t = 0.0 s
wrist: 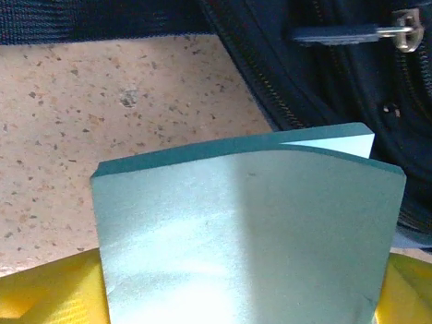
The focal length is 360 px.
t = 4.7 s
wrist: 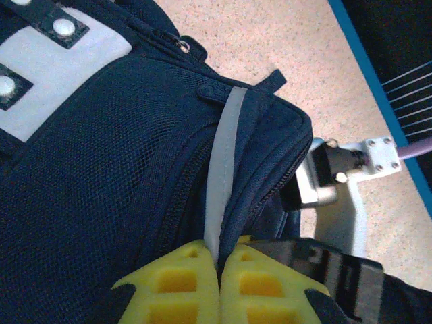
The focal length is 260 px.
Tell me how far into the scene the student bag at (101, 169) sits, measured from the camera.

11.2 cm

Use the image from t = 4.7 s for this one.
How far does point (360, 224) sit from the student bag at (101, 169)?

13.0 cm

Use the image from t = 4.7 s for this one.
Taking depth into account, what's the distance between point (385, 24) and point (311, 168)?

49.5 cm

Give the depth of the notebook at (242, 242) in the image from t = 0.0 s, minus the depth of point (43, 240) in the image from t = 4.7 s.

-2.4 cm

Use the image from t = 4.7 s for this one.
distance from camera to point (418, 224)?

46.0 cm

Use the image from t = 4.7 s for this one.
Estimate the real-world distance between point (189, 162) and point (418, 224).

52.0 cm

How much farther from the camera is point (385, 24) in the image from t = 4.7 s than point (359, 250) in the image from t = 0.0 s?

40.1 cm

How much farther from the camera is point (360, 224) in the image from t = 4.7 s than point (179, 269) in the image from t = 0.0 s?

5.4 cm

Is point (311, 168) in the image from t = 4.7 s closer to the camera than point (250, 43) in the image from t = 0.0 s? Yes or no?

no

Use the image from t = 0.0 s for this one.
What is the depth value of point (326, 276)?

8.3 cm

